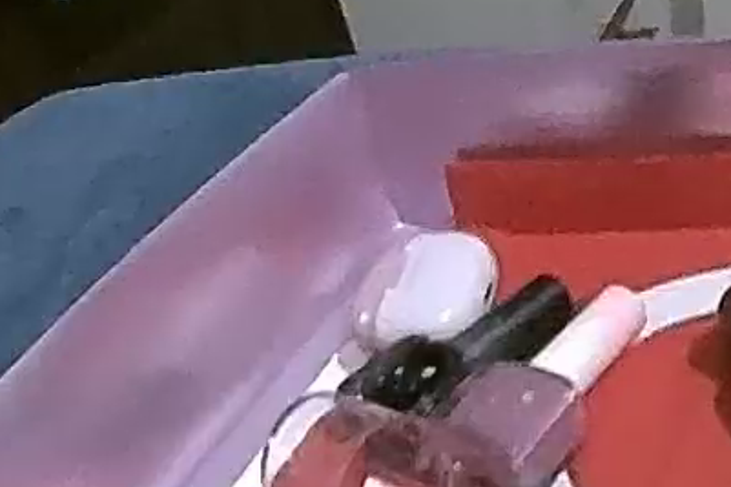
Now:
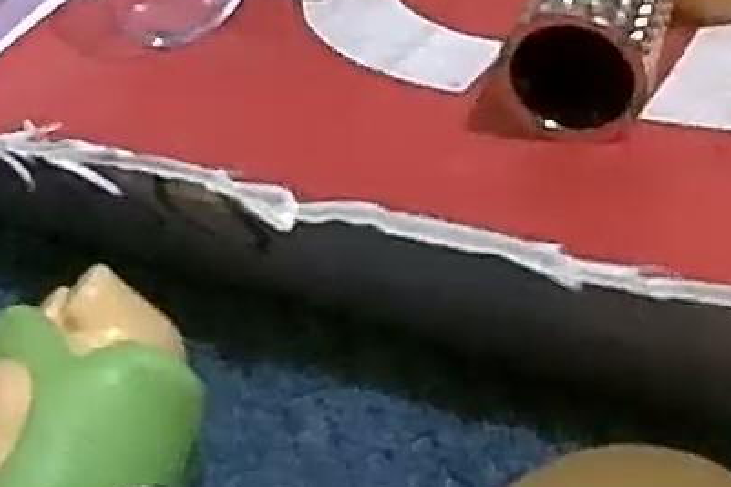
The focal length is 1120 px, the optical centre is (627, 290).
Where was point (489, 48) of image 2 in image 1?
out of view
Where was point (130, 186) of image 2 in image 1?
out of view
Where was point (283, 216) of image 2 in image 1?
out of view
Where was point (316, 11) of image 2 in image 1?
out of view
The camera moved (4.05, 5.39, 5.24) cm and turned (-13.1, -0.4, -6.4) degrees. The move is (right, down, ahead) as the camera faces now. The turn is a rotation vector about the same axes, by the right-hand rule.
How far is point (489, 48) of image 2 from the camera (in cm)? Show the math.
In image 1: out of view, so can't triangulate
Depth ≈ 21.6 cm
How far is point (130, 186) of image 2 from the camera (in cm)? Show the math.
In image 1: out of view, so can't triangulate
Depth ≈ 14.3 cm
